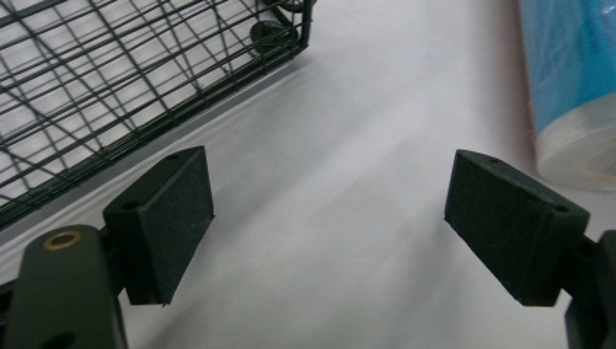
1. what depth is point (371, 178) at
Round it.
about 12 centimeters
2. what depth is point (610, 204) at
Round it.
about 13 centimeters
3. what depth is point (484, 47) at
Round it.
about 14 centimeters
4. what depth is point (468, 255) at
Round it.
about 11 centimeters
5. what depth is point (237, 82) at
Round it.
about 12 centimeters
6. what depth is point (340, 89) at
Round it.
about 13 centimeters
